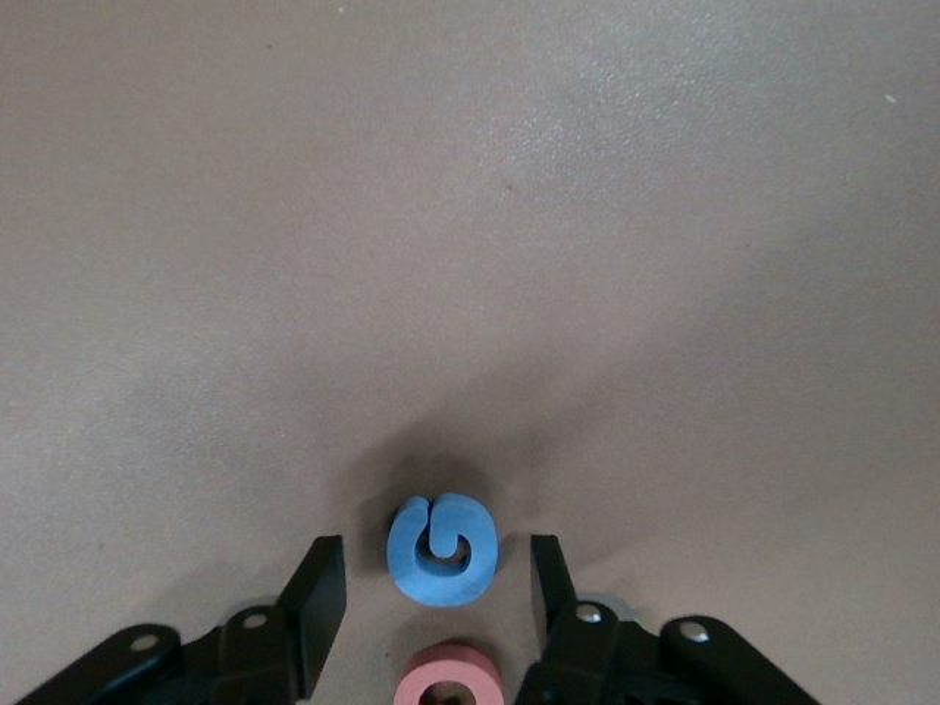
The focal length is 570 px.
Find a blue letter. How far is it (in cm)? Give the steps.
Position in the image: (441, 550)
Endpoints: (442, 494), (442, 607)
Span in the image = 607 - 494 = 113 px
Physical span ≈ 3.3 cm
Depth = focal length * physical span / span in the image = 570 * 3.3 / 113 = 16.6 cm
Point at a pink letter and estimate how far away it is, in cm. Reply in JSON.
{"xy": [444, 674], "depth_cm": 16.3}
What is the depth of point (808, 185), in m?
0.15
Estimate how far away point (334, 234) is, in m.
0.16
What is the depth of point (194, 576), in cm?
16.8
